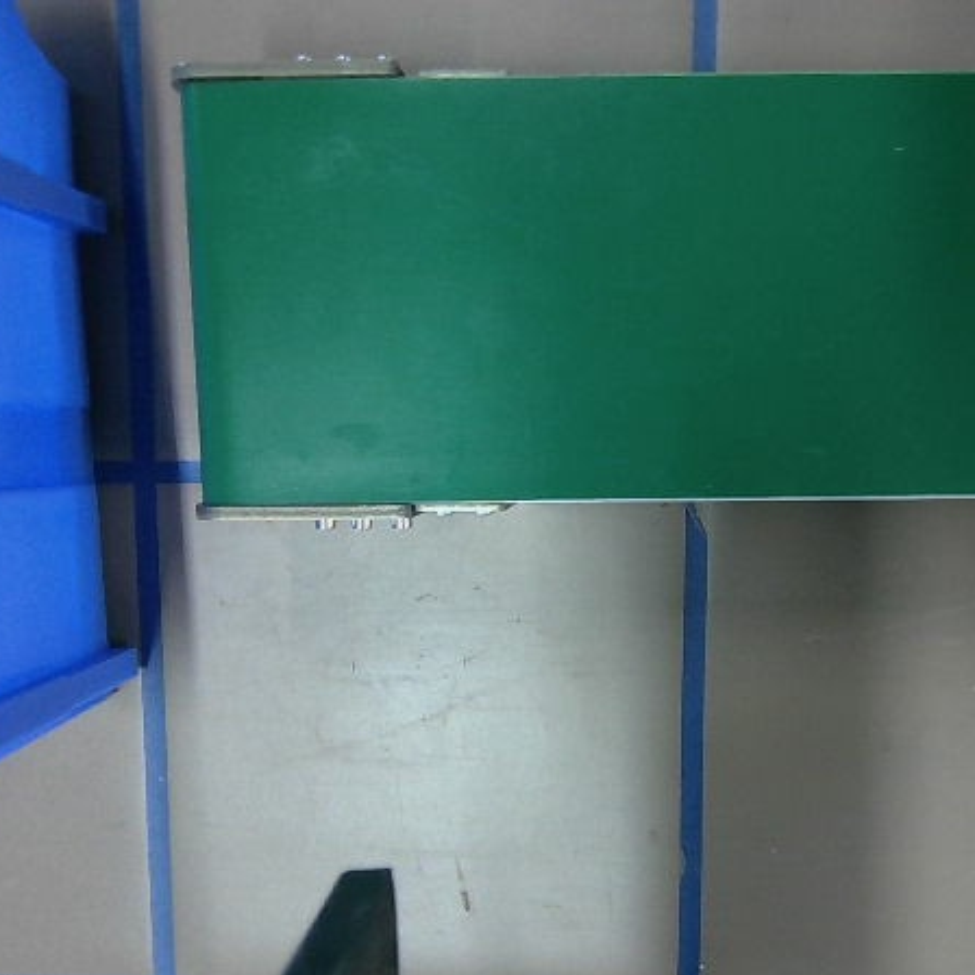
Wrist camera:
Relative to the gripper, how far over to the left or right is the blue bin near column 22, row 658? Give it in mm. 244 left
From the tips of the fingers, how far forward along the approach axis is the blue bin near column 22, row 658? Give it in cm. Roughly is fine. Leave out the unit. 22
